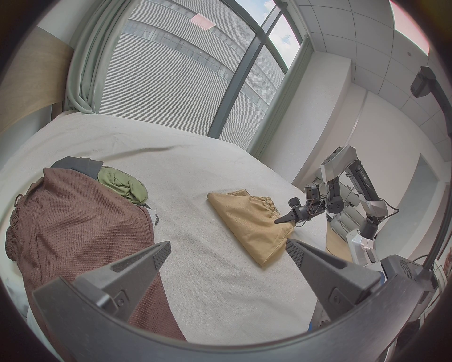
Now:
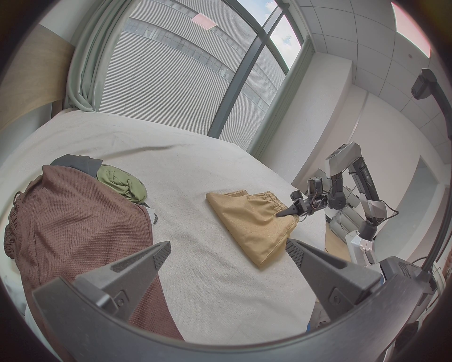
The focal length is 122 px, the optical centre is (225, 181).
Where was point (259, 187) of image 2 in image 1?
[260, 187]
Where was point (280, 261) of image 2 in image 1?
[282, 261]
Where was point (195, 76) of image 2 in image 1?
[194, 76]
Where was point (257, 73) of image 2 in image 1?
[256, 73]
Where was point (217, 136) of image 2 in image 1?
[217, 136]
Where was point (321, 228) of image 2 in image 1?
[321, 228]
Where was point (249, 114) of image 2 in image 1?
[249, 114]
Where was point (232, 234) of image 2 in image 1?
[233, 234]
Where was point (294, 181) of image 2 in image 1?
[295, 180]
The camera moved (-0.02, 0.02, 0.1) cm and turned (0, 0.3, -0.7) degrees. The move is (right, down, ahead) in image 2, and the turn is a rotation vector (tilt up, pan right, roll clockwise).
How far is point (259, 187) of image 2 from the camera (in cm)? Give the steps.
Match in image 1: (260, 187)
Lens distortion: small
Without the rotation = (260, 187) rotated by (0, -0.3, 0.7) degrees = (259, 187)
Disparity in x = 259 − 259 = 0 px, too small to triangulate
Depth ≈ 67.0 cm
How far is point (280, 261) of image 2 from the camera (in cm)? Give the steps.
Match in image 1: (282, 261)
Lens distortion: too large to triangulate
Depth ≈ 28.3 cm
